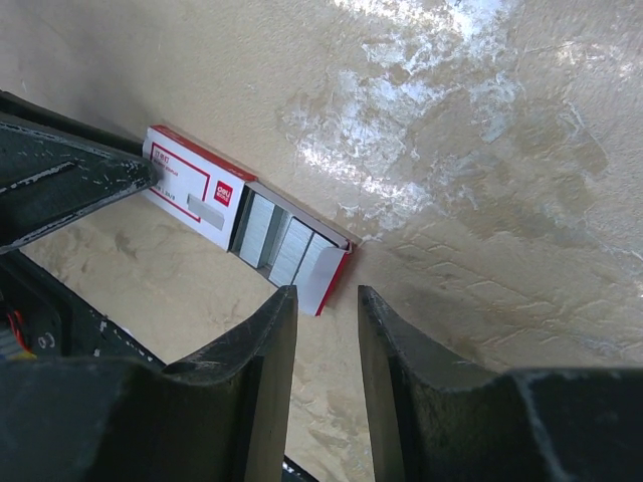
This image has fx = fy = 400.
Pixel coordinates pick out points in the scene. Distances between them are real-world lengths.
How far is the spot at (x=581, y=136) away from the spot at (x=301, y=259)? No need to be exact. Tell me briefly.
0.12 m or so.
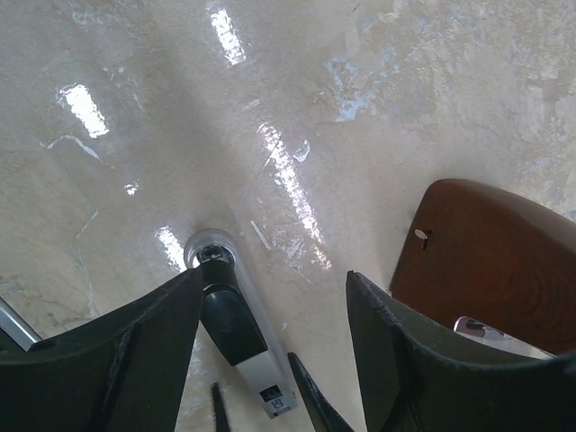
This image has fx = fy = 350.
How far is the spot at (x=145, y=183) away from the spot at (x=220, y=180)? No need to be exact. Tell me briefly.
0.05 m or so.
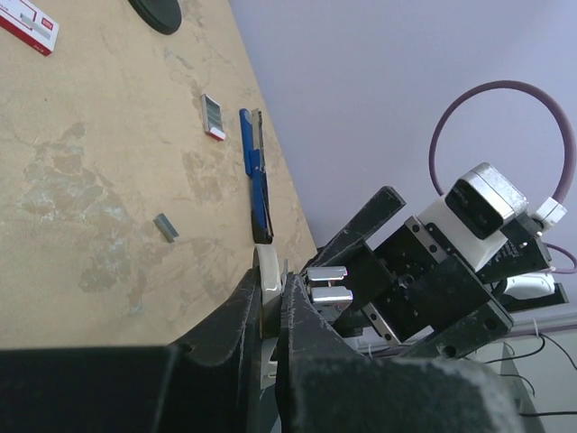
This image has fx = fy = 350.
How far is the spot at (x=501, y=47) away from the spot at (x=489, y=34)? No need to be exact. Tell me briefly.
0.04 m or so.
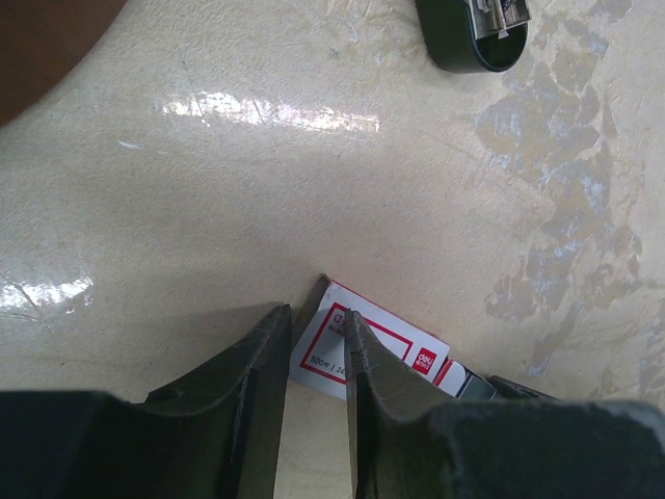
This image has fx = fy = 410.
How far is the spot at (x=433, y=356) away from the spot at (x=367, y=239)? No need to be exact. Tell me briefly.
0.06 m or so.
